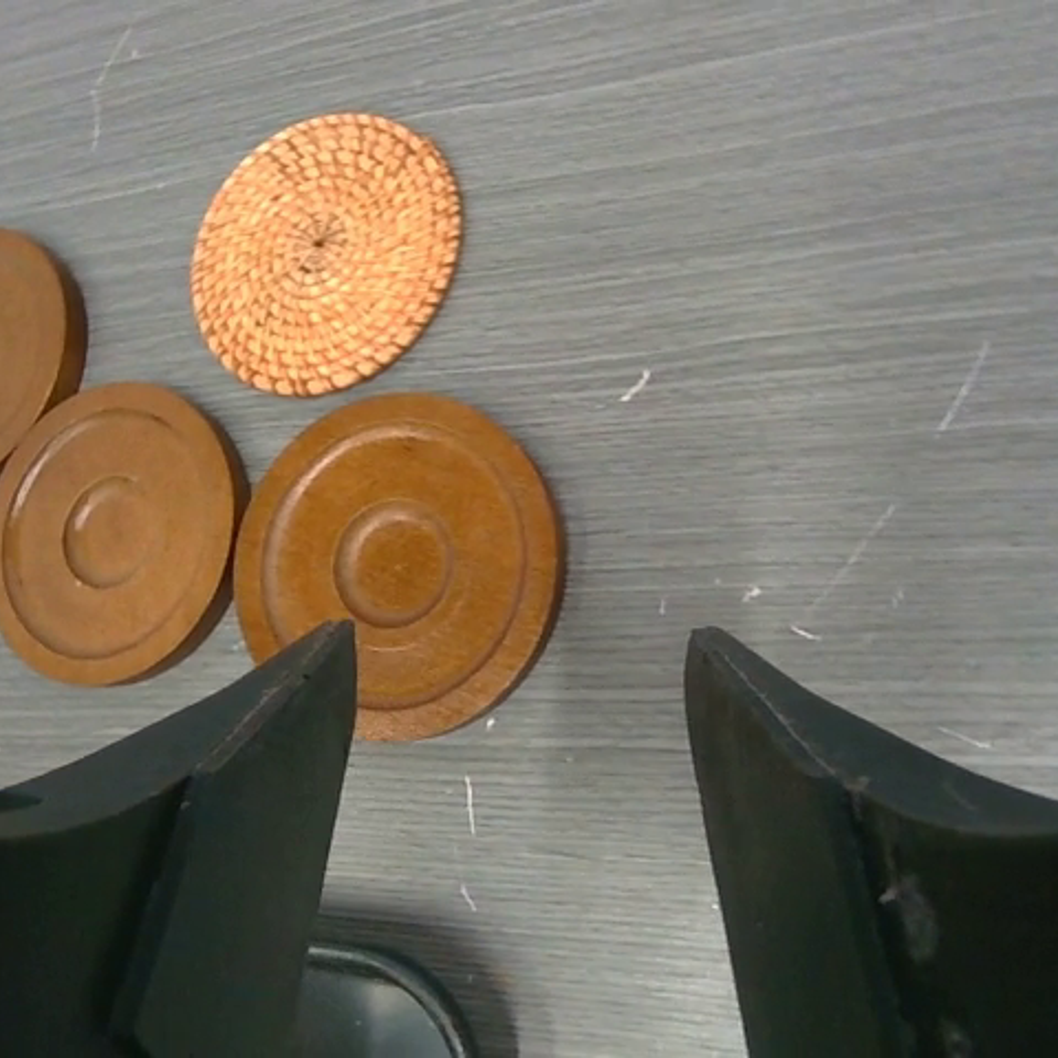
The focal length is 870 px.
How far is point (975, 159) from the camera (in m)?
0.25
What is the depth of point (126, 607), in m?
0.30
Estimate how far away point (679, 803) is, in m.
0.24
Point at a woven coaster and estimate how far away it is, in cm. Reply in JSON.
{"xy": [329, 236], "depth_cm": 30.4}
